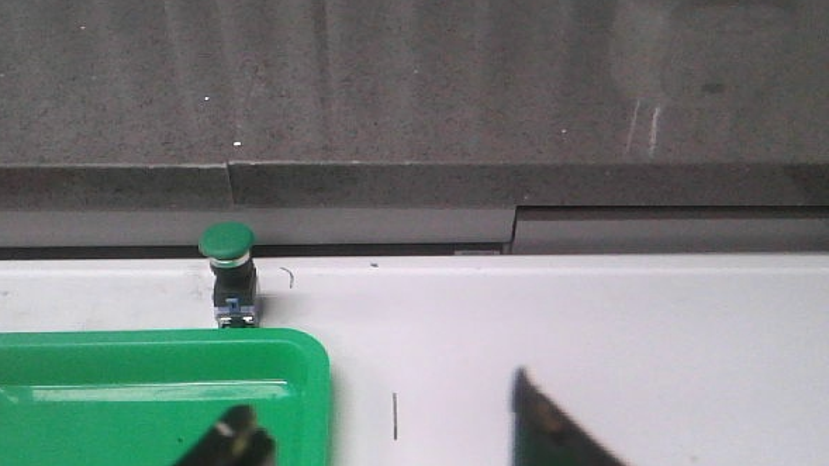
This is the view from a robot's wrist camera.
Work out how far the gripper fingertips are from the green button. Round it.
Measured from the fingertips, the green button is 38 centimetres away.

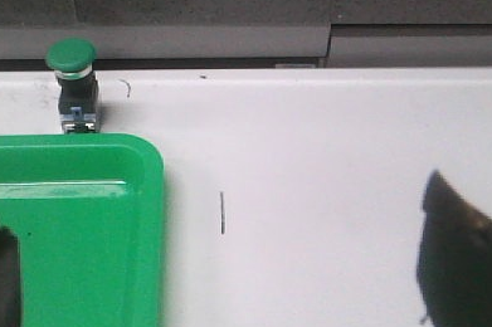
Work out how far the gripper fingertips are from the green button. Round it.
Measured from the fingertips, the green button is 38 centimetres away.

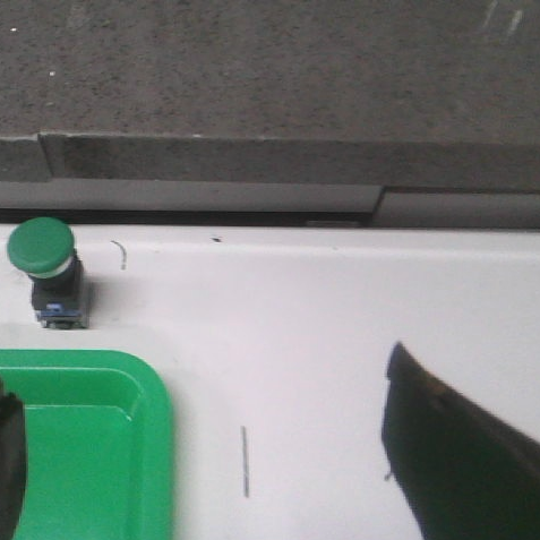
Work out how far the gripper fingertips are from the green button. Round it.
Measured from the fingertips, the green button is 22 centimetres away.

